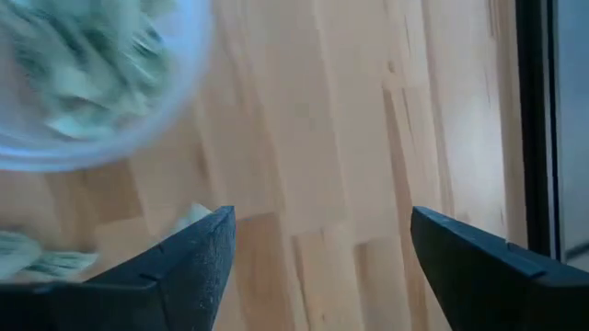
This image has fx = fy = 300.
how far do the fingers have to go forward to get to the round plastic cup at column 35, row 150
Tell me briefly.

6.0 centimetres or so.

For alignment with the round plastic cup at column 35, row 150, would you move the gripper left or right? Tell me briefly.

From what I can see, left.

